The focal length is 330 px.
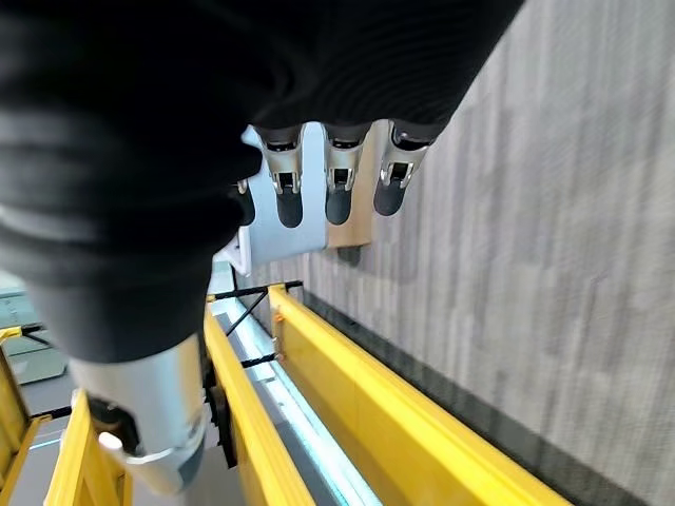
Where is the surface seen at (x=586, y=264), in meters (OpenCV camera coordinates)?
(0.398, -0.008, 0.501)

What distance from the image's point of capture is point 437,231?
2.468 feet

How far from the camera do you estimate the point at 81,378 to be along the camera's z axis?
6.4 centimetres

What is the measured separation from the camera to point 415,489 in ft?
2.23

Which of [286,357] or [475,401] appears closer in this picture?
[475,401]

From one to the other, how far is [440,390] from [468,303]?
251 millimetres

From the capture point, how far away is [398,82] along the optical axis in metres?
0.06

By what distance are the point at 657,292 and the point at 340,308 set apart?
0.87 m

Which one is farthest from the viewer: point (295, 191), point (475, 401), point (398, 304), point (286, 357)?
point (286, 357)

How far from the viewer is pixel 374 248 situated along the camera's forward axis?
97.3 centimetres

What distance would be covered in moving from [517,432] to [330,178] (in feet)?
2.28

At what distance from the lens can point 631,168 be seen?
0.44 metres

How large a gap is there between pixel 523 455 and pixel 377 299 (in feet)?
1.64

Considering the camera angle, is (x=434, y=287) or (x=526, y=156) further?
(x=434, y=287)

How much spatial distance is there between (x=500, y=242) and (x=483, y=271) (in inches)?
2.63

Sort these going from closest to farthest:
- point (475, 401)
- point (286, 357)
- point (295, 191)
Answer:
point (295, 191)
point (475, 401)
point (286, 357)

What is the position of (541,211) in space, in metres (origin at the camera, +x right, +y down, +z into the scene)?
(0.361, -0.095, 0.549)

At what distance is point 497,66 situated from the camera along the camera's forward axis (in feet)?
1.90

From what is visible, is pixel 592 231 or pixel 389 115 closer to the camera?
pixel 389 115

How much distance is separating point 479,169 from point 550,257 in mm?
208

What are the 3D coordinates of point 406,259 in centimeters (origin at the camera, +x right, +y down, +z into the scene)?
(21.9, -2.4, 85.6)

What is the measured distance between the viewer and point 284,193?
0.563 ft

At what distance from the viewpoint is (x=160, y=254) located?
54 mm
